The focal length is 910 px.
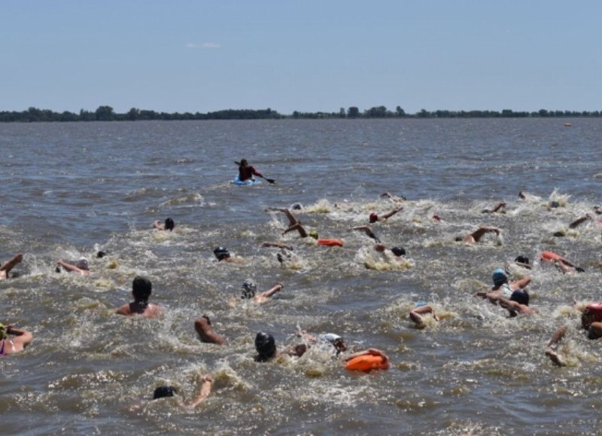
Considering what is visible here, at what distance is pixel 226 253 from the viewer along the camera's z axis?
2033cm

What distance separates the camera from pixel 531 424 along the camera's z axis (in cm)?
1016

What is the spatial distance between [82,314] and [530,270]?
8.89m

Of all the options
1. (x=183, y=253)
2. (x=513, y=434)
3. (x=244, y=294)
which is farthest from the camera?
(x=183, y=253)

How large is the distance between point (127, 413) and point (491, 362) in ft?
16.3

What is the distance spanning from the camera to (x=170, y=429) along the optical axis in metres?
10.0

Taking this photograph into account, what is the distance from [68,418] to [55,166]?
4532cm

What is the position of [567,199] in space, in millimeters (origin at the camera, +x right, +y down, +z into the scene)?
(9424, -638, 32312)

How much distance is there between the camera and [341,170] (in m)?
48.2

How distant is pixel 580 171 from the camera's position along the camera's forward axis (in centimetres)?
4650

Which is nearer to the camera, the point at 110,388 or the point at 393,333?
the point at 110,388

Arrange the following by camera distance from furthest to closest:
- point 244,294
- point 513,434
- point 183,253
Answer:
point 183,253
point 244,294
point 513,434

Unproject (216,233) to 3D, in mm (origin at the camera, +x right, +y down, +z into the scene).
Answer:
(-2324, 434, 25109)

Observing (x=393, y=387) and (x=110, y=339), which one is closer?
(x=393, y=387)

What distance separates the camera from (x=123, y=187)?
39.2 m

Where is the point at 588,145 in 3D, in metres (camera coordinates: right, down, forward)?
(24.09, -6.05, 76.56)

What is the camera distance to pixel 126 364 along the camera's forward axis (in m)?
12.4

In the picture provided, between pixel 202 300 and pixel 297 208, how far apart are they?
12925 millimetres

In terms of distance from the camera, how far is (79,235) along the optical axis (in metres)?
25.0

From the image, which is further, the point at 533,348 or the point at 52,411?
the point at 533,348

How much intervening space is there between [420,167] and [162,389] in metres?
40.6

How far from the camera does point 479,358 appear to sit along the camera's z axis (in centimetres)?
1266

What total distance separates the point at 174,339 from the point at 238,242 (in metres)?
10.2
